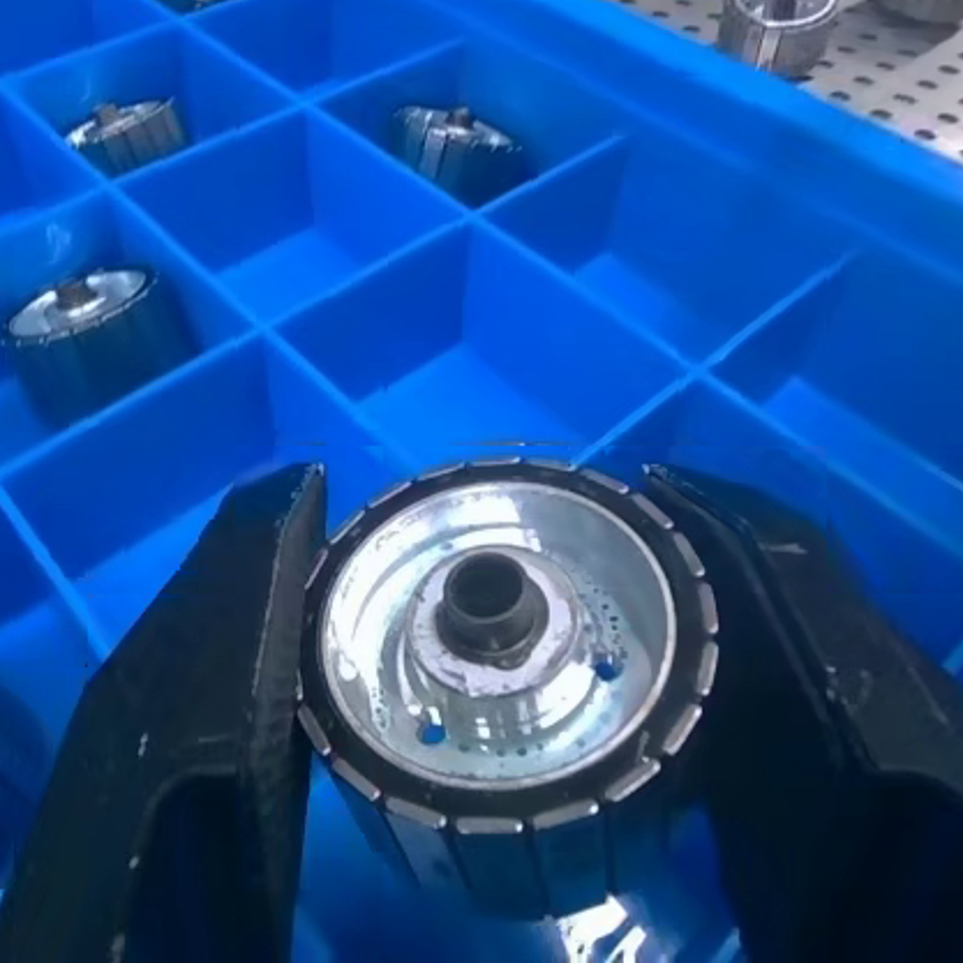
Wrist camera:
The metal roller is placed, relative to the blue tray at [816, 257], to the left in this shot.
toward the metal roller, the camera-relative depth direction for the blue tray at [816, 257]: closer
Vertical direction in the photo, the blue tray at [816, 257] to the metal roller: down.
